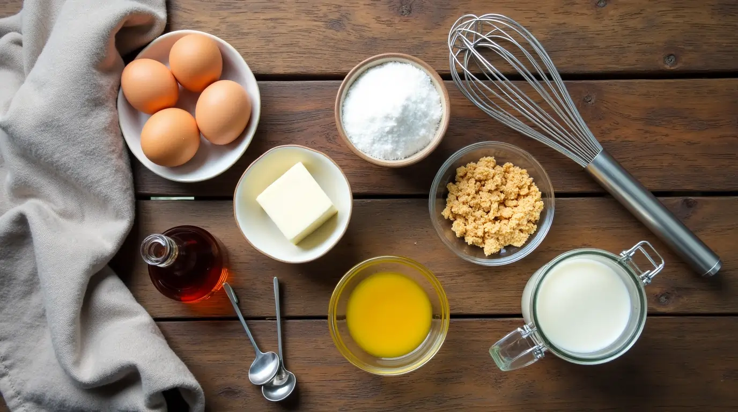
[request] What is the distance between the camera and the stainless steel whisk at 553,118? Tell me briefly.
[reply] The camera sees the stainless steel whisk at 553,118 at a depth of 21.1 in.
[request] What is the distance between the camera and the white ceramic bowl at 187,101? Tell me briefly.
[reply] The camera sees the white ceramic bowl at 187,101 at a depth of 20.6 in.
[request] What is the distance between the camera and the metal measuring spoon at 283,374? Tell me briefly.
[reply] The camera sees the metal measuring spoon at 283,374 at a depth of 20.6 in.
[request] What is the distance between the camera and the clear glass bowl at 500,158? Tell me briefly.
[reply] The camera sees the clear glass bowl at 500,158 at a depth of 20.8 in.
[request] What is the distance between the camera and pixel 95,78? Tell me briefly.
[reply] The camera sees pixel 95,78 at a depth of 19.6 in.
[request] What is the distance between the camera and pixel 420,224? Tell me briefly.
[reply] The camera sees pixel 420,224 at a depth of 20.9 in.
